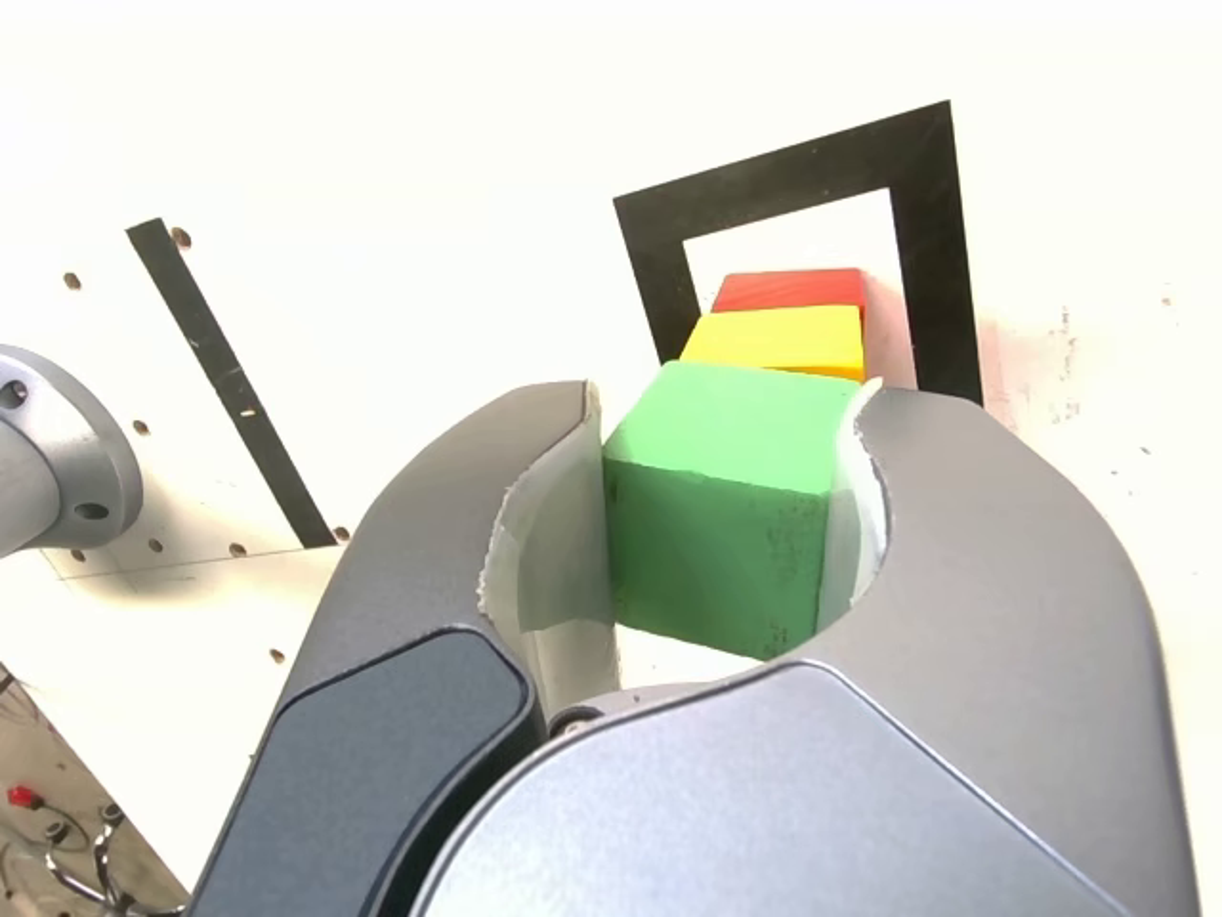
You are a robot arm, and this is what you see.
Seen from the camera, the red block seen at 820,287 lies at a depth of 21.6cm.
